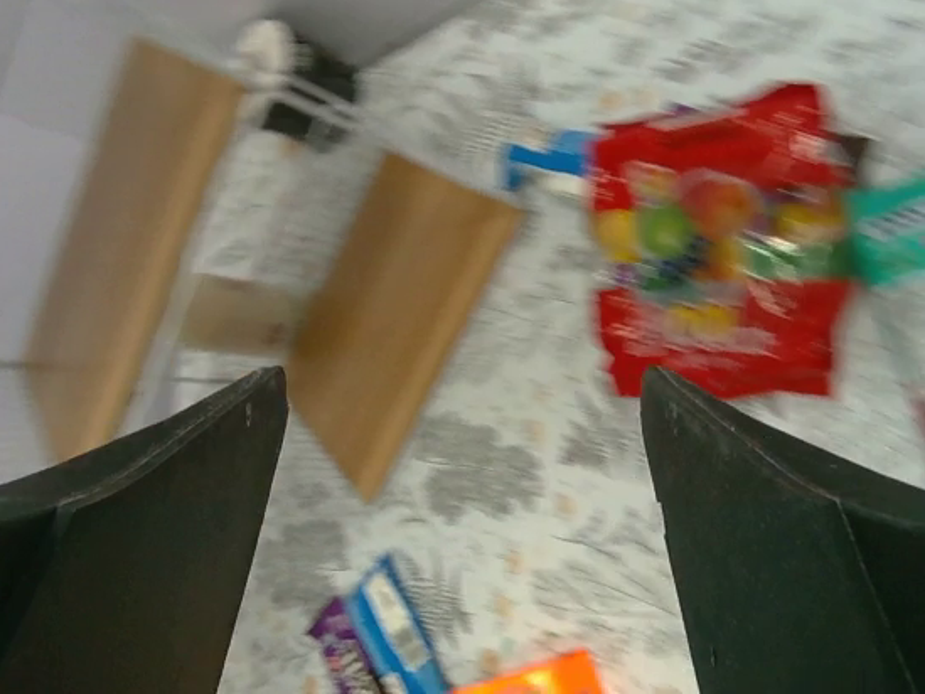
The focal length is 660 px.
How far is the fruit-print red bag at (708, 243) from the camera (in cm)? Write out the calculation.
Real size ≈ 13.4 cm
Opposite edges: (601, 247), (847, 238)
Size in pixels = √((847 - 601)² + (247 - 238)²) = 246 px
Distance = focal length · real size / size in pixels = 660 · 13.4 / 246 = 36.0 cm
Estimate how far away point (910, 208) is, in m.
0.34
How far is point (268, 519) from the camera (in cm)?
68.7
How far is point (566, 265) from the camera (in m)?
0.50
